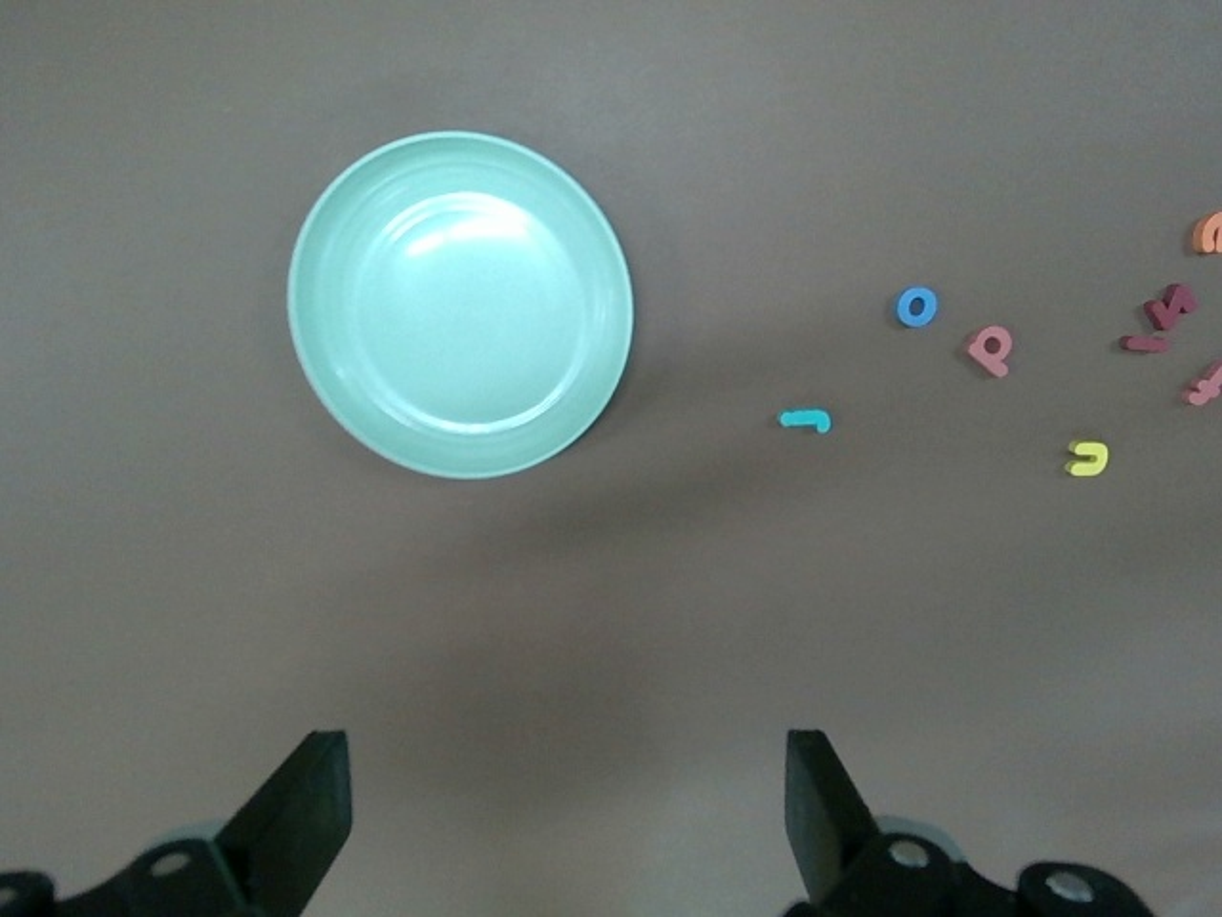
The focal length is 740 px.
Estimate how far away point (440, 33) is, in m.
0.408
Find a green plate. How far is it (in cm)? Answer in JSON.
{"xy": [461, 302], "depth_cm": 44.4}
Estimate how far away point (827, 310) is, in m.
0.463
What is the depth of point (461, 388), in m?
0.458
